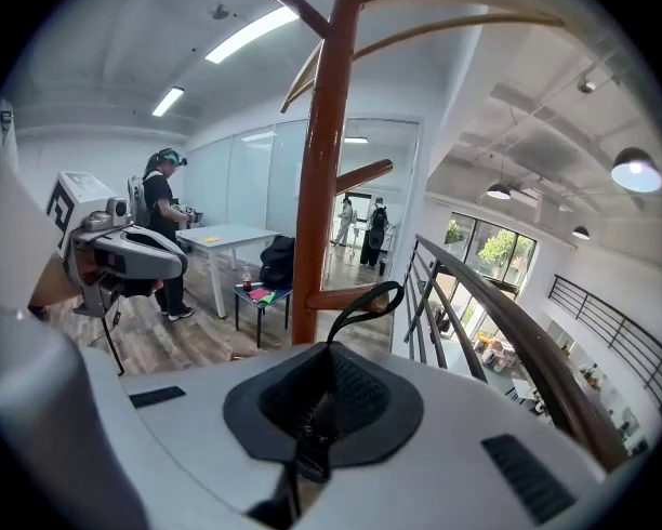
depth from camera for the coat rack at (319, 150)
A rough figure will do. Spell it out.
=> Twelve centimetres.
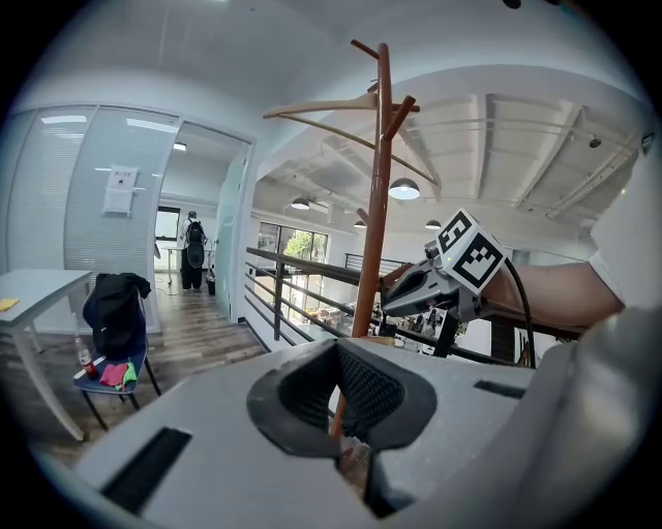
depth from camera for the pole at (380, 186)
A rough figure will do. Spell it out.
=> Twenty-five centimetres.
